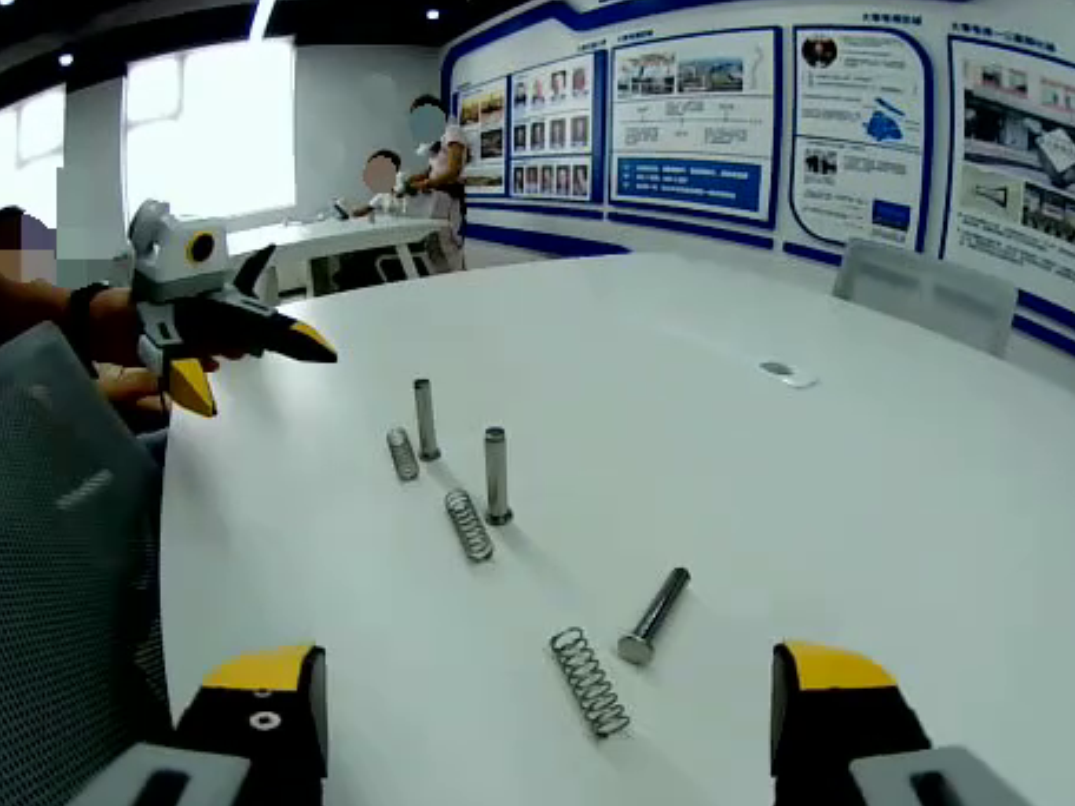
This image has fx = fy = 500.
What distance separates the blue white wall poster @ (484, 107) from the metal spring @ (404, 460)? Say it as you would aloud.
four hundred thirty-two centimetres
